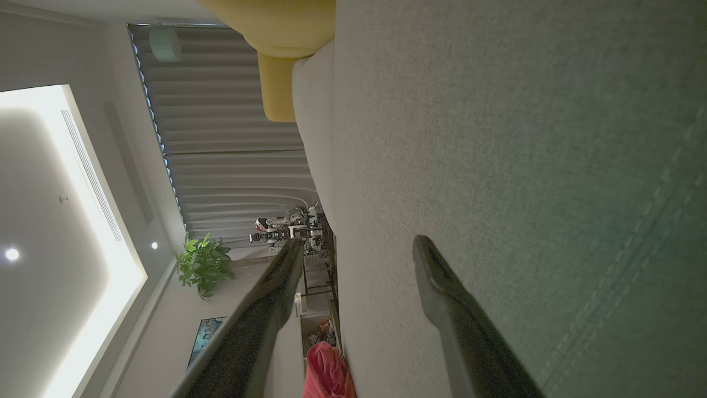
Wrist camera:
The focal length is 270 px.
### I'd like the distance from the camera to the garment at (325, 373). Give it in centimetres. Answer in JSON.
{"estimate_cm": 52}

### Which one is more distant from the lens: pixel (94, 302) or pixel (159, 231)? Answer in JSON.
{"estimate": "pixel (159, 231)"}

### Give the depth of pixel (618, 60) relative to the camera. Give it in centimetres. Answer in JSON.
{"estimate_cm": 9}

